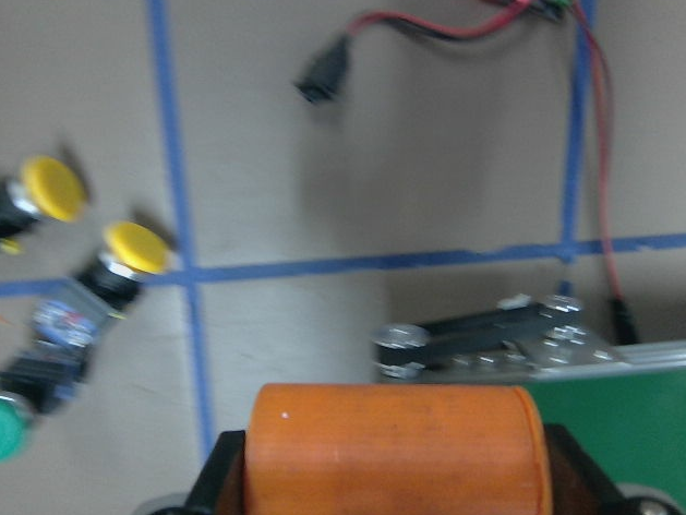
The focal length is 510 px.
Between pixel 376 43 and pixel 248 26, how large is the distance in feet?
0.241

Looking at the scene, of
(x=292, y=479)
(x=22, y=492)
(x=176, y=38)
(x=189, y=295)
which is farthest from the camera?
(x=22, y=492)

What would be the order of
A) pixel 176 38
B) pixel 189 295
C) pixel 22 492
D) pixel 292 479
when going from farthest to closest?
pixel 22 492, pixel 189 295, pixel 176 38, pixel 292 479

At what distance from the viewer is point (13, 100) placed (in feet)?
0.961

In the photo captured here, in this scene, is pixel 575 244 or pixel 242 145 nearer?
pixel 242 145

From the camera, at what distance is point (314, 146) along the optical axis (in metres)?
0.304

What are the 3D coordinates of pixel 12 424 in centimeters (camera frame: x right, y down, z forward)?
(-18.3, 9.3, 28.1)

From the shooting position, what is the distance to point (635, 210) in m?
0.321

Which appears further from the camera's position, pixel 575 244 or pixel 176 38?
pixel 575 244

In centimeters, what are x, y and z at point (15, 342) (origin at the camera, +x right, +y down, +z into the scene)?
(-21.1, 5.5, 32.8)

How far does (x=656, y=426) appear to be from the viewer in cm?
27.7

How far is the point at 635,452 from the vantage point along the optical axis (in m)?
0.281

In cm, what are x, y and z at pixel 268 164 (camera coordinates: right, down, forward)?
(-4.5, -5.6, 30.6)

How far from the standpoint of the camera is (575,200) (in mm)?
318

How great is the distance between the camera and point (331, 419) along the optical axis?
134mm

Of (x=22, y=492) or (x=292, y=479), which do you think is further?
(x=22, y=492)

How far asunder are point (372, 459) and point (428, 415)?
1.9cm

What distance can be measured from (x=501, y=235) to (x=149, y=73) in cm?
23.2

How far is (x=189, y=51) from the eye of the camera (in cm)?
29.0

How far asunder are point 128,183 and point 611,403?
1.000 feet

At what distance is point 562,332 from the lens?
1.091 ft

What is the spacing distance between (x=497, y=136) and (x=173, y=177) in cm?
19.7
